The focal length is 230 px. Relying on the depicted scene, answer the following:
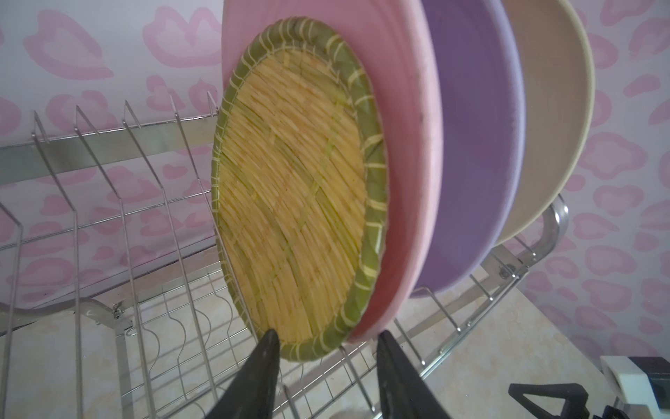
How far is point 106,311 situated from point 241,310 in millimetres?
328

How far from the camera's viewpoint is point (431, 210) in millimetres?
63

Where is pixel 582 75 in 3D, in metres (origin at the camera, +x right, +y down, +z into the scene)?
(0.129, -0.063, 0.118)

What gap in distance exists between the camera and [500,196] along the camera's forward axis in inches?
3.47

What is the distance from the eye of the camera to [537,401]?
323 mm

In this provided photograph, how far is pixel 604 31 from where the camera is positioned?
0.419 metres

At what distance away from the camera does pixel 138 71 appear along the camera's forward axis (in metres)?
0.291

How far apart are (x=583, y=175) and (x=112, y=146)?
78.0 centimetres

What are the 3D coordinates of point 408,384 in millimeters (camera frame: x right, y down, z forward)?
(23, 46, 65)

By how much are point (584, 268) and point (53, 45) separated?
0.976 m

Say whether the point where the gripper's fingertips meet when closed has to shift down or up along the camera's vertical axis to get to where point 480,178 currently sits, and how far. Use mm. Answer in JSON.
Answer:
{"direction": "up", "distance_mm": 62}

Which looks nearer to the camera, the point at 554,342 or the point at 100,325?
the point at 100,325

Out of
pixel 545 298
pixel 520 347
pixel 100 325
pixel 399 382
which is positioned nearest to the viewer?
pixel 399 382

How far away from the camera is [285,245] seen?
144 mm

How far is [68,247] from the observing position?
1.272 ft

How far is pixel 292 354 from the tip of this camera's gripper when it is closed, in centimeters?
4.0

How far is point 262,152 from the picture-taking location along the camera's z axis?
0.158 m

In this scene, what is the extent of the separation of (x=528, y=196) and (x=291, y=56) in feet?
0.520

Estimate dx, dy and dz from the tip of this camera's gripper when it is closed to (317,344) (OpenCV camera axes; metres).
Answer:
(-0.004, 0.006, 0.009)

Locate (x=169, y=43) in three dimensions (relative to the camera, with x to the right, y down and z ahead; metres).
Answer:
(-0.196, -0.194, 0.291)

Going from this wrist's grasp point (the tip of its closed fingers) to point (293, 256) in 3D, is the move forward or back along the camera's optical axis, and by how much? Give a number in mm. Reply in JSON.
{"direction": "forward", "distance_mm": 41}

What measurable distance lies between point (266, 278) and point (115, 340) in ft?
1.419

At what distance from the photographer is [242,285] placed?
0.180m

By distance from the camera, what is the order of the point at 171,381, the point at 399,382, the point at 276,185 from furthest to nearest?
the point at 171,381
the point at 276,185
the point at 399,382

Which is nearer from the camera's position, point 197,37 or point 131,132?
point 131,132

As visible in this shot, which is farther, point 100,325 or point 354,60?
point 100,325

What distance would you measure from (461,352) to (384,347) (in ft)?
1.768
